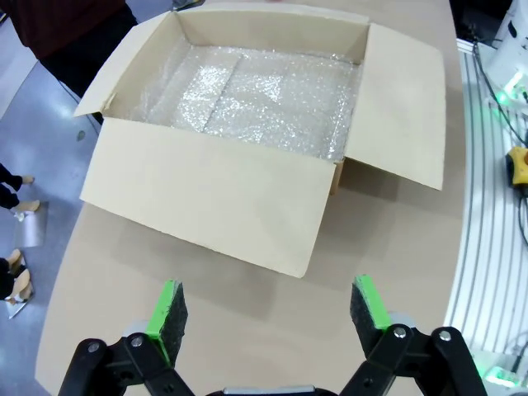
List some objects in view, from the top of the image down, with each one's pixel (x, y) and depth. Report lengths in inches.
clear bubble wrap: [300, 103]; 17.9 in
open cardboard box: [257, 205]; 12.8 in

